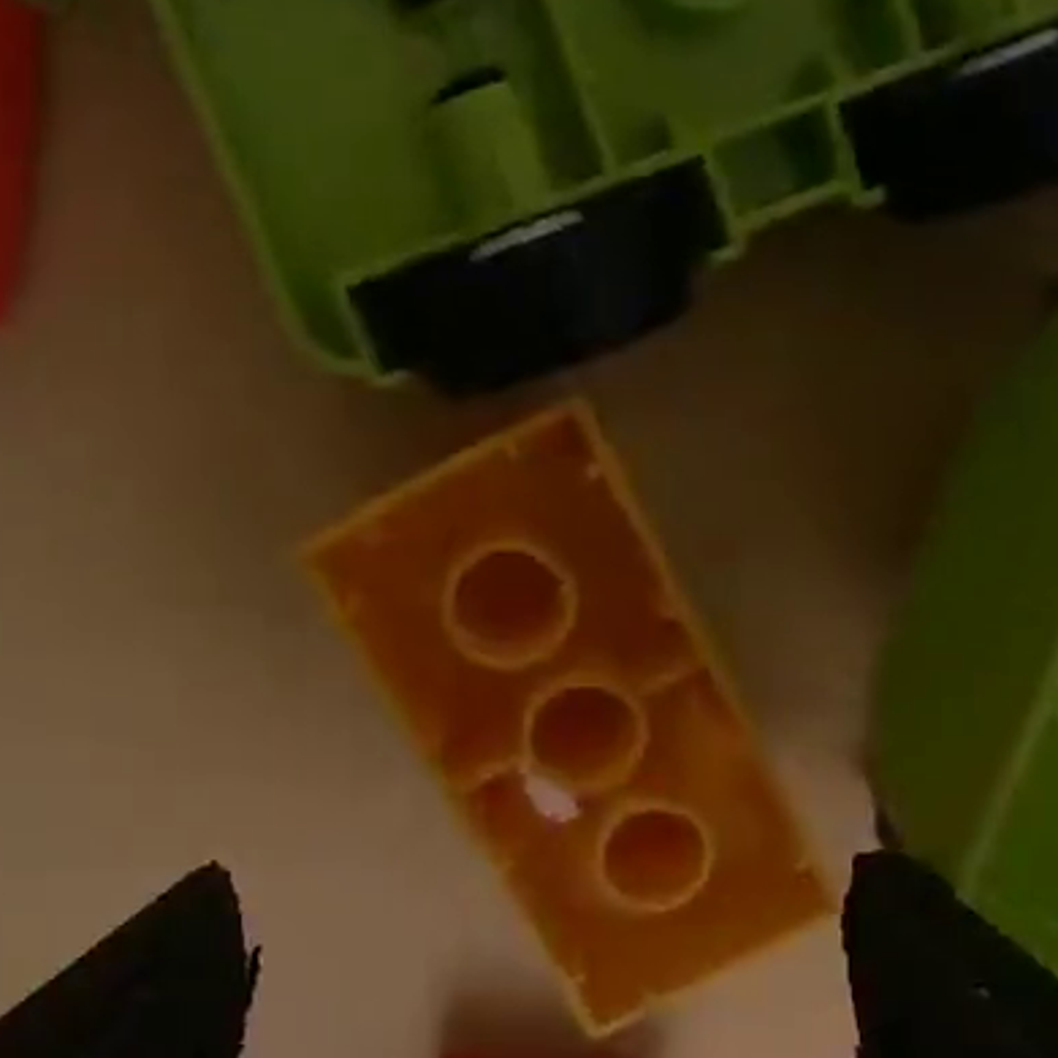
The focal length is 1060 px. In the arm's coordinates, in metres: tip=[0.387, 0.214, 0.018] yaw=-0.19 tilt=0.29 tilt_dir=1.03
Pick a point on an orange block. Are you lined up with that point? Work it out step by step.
Orange block: pixel (587, 809)
Going straight down, the gripper lands at: (533, 818)
Gap right in the picture ≈ 0.005 m
Gap up in the picture ≈ 0.000 m
Picture right, in the arm's axes = (cos(yaw), sin(yaw)) = (cos(-0.19), sin(-0.19)) = (0.982, -0.189)
Picture up, in the arm's axes = (-sin(yaw), cos(yaw)) = (0.189, 0.982)
Move = gap right * picture right + gap up * picture up = 0.005 * (0.982, -0.189) + 0.000 * (0.189, 0.982) = (0.005, -0.001) m
New position = tip + move = (0.387, 0.214) + (0.005, -0.001) = (0.392, 0.213) m
Length of the move = sqrt(0.005^2 + (-0.001)^2) = 0.005 m
Lined up (within 0.02 m)? 0.005 < 0.02, so yes
